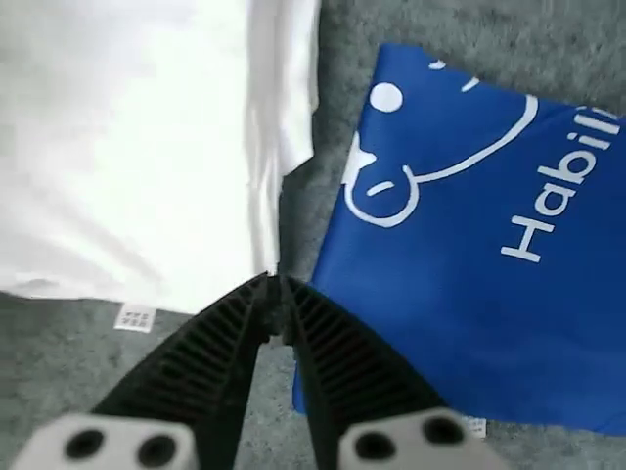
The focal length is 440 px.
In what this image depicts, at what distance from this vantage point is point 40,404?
218 mm

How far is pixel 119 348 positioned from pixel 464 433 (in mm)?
177

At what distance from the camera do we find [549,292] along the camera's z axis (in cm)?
18.8

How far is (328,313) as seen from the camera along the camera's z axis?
115 mm

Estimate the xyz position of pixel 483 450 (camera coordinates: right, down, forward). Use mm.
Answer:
(29, 36, 73)

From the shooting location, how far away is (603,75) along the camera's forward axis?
0.179m

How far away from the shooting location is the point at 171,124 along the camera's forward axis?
176mm

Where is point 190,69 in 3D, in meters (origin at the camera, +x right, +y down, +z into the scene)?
(-0.045, -0.060, 0.169)

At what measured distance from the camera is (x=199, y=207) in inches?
7.24

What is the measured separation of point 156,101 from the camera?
17.4 cm

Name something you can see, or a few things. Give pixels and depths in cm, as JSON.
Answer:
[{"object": "white line drawing", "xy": [412, 202], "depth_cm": 17.4}, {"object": "blue shirt", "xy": [460, 324], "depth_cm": 19.2}, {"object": "small tag", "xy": [135, 317], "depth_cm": 20.4}]

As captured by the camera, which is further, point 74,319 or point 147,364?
point 74,319

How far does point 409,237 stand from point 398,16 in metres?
0.085

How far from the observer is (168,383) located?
0.089 metres

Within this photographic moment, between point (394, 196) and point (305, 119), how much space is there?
0.045 metres

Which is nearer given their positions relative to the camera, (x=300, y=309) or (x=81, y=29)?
(x=300, y=309)

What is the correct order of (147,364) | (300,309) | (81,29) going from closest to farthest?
(147,364)
(300,309)
(81,29)

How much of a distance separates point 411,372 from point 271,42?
125mm
